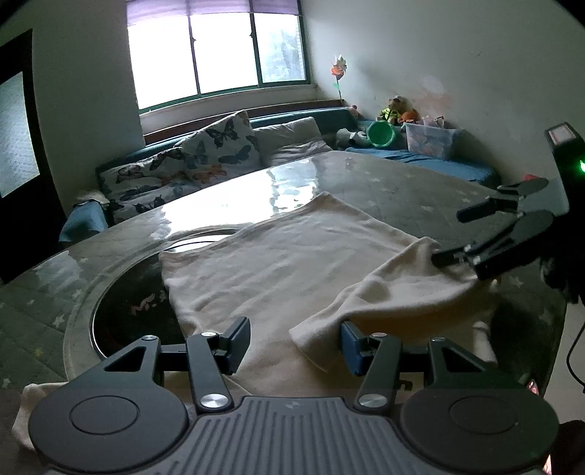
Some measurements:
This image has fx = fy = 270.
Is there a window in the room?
Yes, there is a window in the background.
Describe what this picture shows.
A cream garment lies on a grey surface between black gripper fingers, with more cloth, a green round object and bright windows in the background.
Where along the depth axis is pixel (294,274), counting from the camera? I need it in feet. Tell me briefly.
About 1.0 feet.
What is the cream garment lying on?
A grey surface with a dark round area
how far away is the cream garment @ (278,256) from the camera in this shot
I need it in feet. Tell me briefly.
Roughly 1.1 feet.
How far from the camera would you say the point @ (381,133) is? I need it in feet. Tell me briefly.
Estimated at 6.8 feet.
